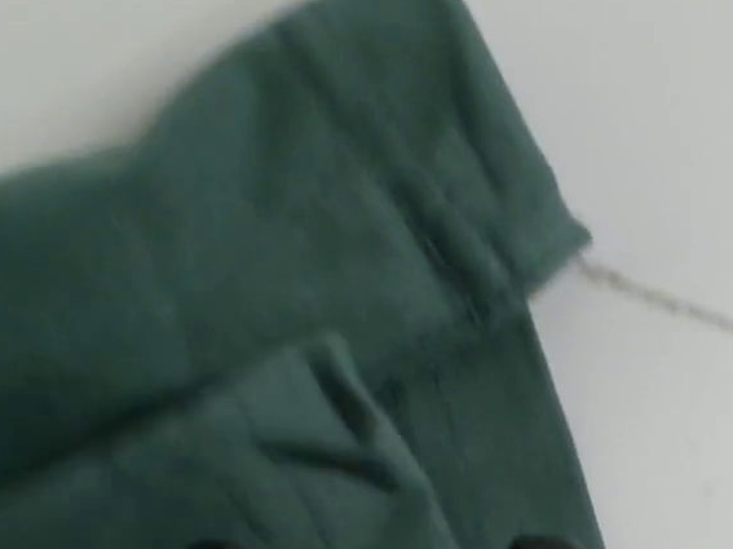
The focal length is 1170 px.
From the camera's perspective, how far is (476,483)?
0.168m

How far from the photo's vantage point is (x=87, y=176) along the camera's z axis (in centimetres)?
17.5

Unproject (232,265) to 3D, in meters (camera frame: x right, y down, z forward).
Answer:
(-0.020, -0.001, 0.172)

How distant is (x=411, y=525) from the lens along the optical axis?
164 mm

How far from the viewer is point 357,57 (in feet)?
0.580

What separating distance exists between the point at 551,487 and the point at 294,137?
0.209ft

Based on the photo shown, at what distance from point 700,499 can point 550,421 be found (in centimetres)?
2.4

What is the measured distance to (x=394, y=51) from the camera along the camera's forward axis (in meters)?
0.177

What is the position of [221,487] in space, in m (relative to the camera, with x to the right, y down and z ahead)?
(-0.020, 0.030, 0.163)

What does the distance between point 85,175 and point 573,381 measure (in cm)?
7.8

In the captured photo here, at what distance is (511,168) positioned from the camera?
0.172 metres

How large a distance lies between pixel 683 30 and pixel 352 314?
0.068 metres

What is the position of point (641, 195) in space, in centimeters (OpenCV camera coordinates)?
(4.1, -1.2, 17.8)

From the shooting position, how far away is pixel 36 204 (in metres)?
0.172

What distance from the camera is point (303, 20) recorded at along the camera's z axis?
176 millimetres

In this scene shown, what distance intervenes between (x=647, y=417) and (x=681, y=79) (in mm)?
52

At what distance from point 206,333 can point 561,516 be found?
5.7 centimetres

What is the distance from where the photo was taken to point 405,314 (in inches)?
6.69
